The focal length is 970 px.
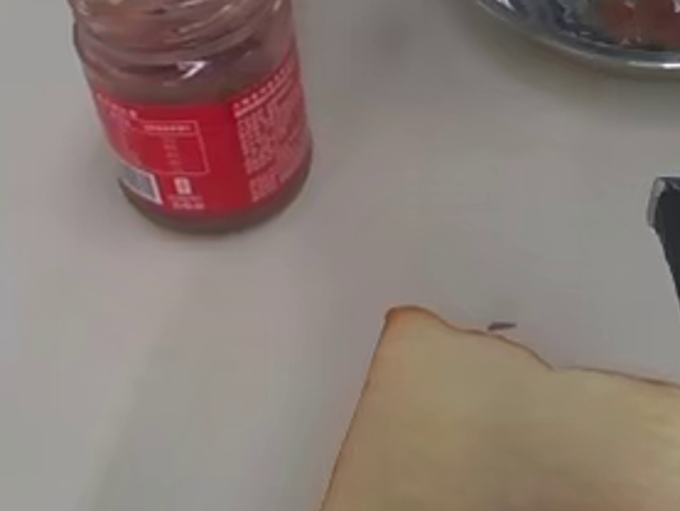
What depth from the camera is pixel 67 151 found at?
29.6 centimetres

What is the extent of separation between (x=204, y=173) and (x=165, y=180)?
0.011 m

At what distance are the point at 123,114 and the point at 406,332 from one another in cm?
8.8

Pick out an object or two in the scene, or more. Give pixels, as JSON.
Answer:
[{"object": "small clear jar", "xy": [190, 67]}]

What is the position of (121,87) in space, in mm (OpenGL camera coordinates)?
(-54, 41, -233)

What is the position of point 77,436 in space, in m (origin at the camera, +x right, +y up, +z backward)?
(-0.063, -0.043, -0.234)

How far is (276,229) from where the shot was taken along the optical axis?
0.270 metres

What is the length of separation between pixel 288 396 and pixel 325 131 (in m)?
0.091

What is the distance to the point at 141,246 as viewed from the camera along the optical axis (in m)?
0.270

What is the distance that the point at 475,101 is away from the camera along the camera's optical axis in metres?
0.298

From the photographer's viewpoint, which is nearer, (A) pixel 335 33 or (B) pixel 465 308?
(B) pixel 465 308

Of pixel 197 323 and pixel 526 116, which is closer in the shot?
pixel 197 323

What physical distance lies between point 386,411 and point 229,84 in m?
0.085

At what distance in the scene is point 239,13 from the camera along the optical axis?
22.3cm

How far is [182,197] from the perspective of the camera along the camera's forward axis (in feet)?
0.843

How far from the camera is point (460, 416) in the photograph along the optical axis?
21.8 centimetres

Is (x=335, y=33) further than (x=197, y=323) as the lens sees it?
Yes

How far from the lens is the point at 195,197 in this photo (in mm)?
257
